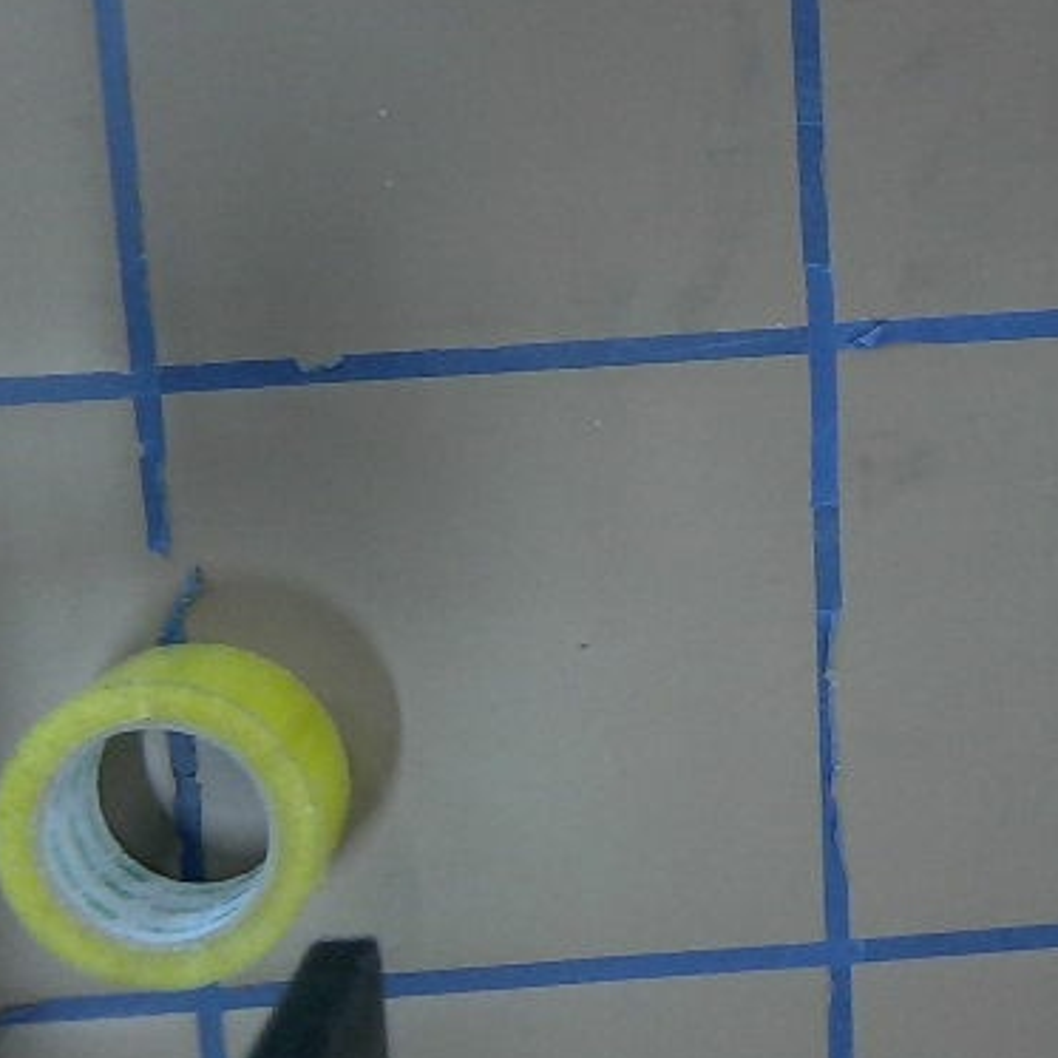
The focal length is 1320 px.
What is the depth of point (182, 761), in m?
0.494
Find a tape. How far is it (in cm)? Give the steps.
Location: (134, 926)
Edges: (86, 692), (268, 952)
Size in the image = √((268 − 86)² + (952 − 692)²) = 317 px
Physical size ≈ 10.9 cm
Distance = focal length × physical size ÷ size in the image = 1320 × 10.9 ÷ 317 = 45.4 cm
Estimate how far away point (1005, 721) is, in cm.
50.3
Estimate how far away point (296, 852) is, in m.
0.448
